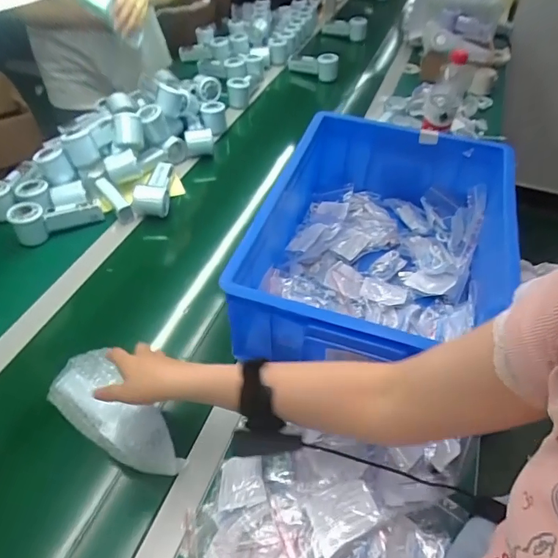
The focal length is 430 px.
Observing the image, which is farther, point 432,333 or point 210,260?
point 210,260

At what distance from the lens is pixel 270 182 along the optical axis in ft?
4.606

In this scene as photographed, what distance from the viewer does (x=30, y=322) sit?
66.6 cm

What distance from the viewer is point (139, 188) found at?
80.2 cm

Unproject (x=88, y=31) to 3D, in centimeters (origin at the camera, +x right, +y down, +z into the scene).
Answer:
(-45.3, -58.8, 103.3)

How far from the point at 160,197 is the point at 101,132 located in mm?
226

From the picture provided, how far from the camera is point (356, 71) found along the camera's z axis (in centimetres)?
164.2

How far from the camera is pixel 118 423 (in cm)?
50.8

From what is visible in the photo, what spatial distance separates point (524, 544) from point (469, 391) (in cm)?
9.3

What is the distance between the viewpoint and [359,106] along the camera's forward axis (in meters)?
1.883

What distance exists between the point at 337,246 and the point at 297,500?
410mm

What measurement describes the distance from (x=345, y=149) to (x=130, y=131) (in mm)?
408

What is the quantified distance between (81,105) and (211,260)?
0.556 metres

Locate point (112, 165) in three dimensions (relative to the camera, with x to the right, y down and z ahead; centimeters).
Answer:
(-33.5, -22.8, 87.4)

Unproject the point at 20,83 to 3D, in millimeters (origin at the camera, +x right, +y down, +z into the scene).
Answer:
(-1344, -1017, 2260)

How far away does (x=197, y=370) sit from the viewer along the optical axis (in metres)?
0.438

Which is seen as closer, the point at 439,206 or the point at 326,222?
the point at 326,222

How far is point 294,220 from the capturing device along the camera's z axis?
79.5 centimetres

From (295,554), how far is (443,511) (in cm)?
18.1

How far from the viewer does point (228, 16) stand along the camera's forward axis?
1.372 meters

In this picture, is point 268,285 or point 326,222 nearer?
point 268,285

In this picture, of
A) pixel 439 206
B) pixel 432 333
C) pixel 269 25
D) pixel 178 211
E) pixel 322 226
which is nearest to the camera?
pixel 432 333

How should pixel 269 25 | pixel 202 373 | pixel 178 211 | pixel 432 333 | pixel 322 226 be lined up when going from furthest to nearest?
pixel 269 25 > pixel 178 211 > pixel 322 226 > pixel 432 333 > pixel 202 373
